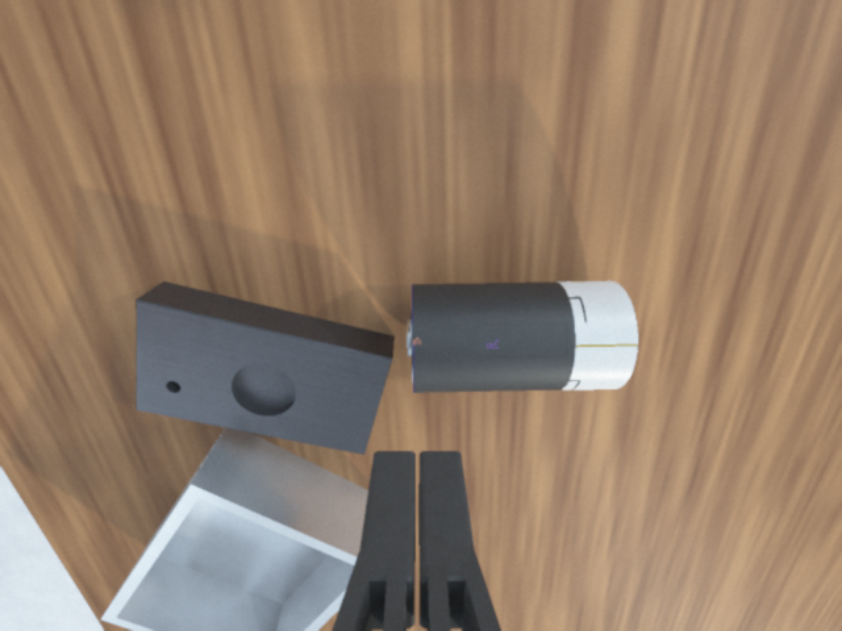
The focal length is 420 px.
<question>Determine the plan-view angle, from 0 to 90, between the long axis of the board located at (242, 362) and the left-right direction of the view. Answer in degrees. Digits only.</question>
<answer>16</answer>
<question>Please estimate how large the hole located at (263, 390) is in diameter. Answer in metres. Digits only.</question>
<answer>0.021</answer>
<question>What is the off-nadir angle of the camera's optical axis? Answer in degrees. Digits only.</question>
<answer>25</answer>
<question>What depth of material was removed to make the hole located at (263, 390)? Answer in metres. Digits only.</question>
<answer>0.004</answer>
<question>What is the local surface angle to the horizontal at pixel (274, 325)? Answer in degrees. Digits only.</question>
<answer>88</answer>
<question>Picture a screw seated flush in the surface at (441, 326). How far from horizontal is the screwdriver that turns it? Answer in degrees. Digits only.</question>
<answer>51</answer>
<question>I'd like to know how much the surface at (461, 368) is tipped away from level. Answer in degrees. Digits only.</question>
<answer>3</answer>
